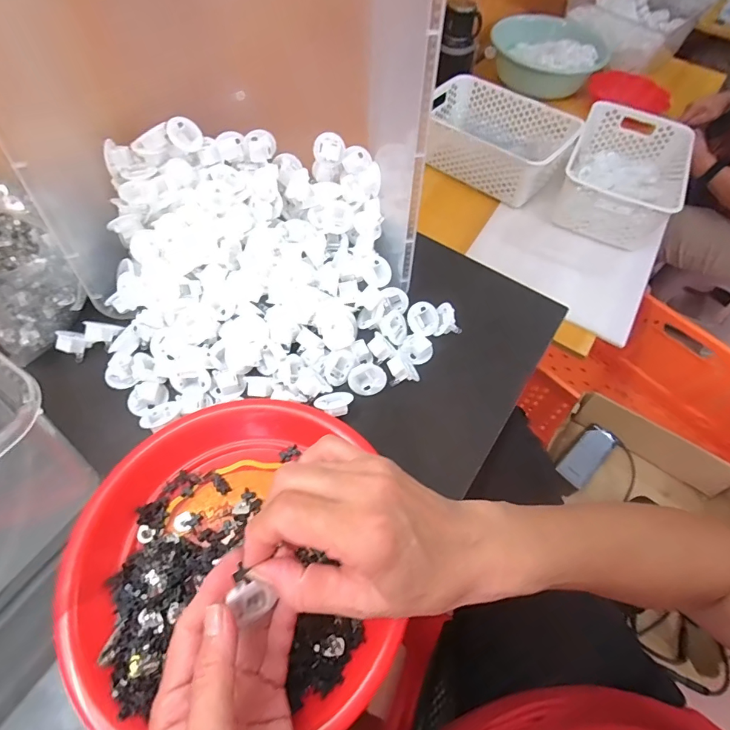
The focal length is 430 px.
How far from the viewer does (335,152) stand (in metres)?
0.449

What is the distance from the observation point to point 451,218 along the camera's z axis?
0.856m

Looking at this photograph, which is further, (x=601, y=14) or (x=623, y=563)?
(x=601, y=14)

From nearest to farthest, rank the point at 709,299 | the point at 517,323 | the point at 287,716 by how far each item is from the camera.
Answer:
the point at 287,716
the point at 517,323
the point at 709,299

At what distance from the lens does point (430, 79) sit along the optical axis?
297mm

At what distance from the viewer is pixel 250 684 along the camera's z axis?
238 mm

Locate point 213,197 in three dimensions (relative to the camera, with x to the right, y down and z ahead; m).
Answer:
(-0.152, -0.169, 0.435)

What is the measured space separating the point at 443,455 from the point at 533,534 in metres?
0.181

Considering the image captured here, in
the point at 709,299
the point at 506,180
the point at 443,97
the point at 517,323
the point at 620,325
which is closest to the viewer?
the point at 517,323

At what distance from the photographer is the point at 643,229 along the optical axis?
2.729 ft

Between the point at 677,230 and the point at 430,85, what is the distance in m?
1.083

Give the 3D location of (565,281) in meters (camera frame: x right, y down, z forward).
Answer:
(0.392, -0.164, 0.844)

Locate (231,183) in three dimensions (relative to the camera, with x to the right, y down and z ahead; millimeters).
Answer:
(-136, -185, 440)

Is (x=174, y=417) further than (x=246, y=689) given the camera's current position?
Yes

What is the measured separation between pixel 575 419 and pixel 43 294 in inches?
33.05

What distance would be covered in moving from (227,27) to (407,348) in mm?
334

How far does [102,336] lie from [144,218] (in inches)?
4.76

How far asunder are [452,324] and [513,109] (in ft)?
2.579

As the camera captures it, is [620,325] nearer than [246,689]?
No

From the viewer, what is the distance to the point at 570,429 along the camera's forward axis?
0.835 metres

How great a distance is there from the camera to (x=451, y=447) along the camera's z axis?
42.5cm

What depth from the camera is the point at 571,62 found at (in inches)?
42.78

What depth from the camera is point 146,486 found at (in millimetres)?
332
